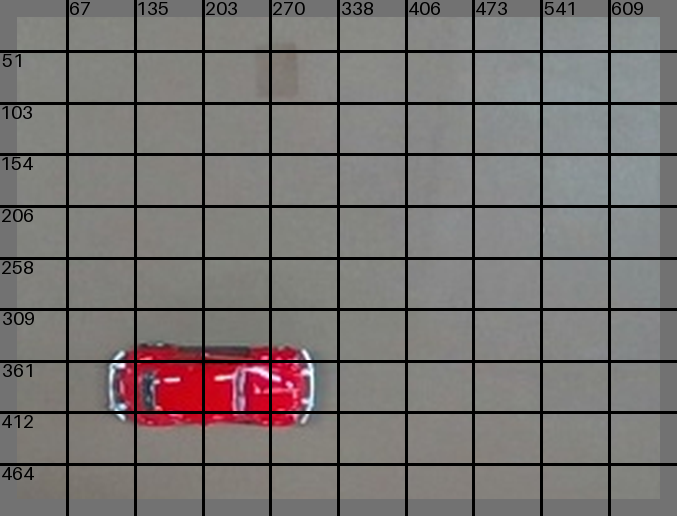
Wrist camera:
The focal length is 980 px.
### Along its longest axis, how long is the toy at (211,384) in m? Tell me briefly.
Around 0.119 meters, longest side.

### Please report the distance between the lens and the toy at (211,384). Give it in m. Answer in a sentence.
I'd estimate 0.544 meters.

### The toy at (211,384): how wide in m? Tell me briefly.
roughly 0.043 meters

